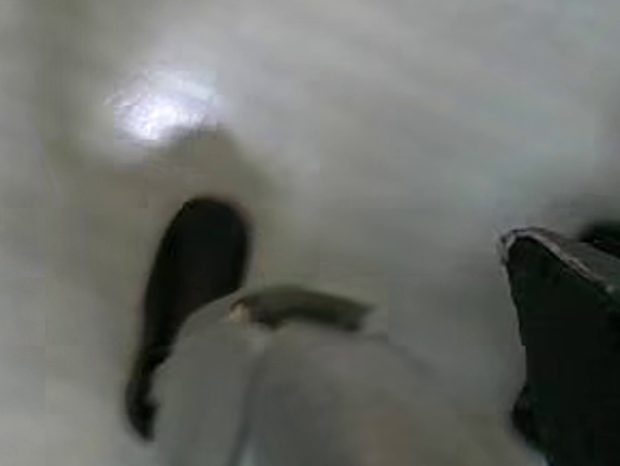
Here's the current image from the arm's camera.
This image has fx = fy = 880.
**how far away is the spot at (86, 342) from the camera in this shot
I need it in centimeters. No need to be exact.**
64 cm

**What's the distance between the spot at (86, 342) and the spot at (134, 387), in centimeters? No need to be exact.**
5 cm

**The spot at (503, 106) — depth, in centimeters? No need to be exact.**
67 cm

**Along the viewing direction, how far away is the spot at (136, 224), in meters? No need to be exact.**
0.64 m

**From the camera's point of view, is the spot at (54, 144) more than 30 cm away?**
yes

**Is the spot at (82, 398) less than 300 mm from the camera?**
no

